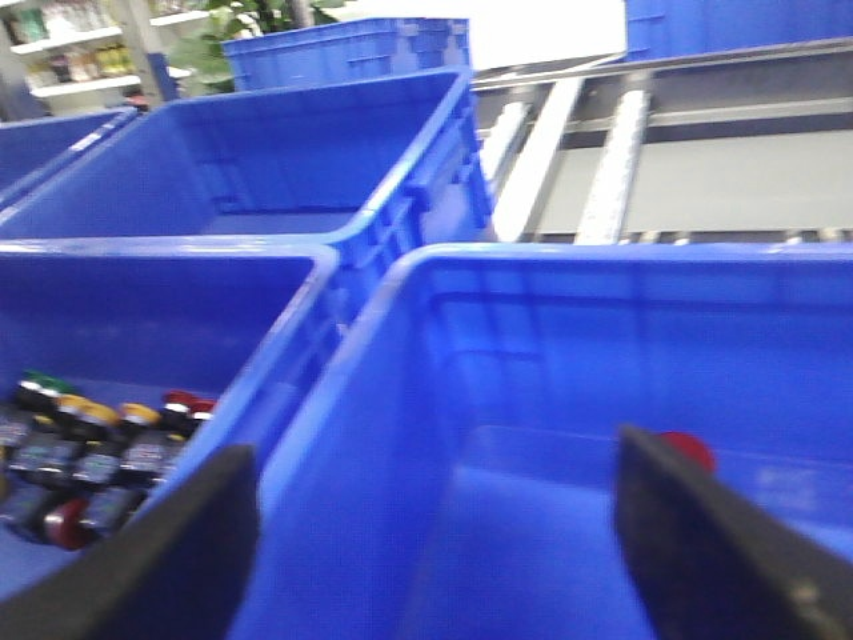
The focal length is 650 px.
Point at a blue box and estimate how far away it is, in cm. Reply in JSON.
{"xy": [375, 47], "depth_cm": 132.3}
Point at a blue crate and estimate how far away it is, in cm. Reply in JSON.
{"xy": [436, 486], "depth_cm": 43.1}
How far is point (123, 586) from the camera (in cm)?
7.2
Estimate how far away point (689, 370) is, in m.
0.384
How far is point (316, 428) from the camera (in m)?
0.311
